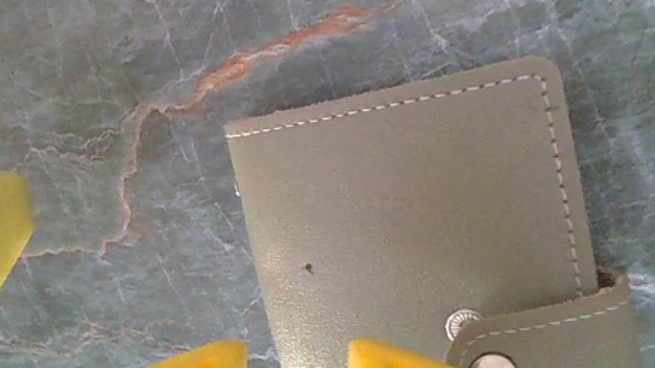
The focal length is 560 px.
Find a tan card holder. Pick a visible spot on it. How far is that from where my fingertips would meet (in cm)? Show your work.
Where the fingertips would meet: pixel (297, 364), depth ≈ 9.3 cm
Tan card holder: pixel (414, 209), depth ≈ 11.6 cm
Forward = object depth - fingertip depth = 11.6 - 9.3 = 2.3 cm
Right of the fingertips ≈ 2.4 cm
Down from the fingertips ≈ -2.4 cm
Straight-line distance = √(forward² + right² + down²) = √(2.3² + 2.4² + (-2.4)²) = 4.1 cm
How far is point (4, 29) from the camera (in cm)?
18.4
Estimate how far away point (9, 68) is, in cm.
18.8
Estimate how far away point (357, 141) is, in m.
0.117
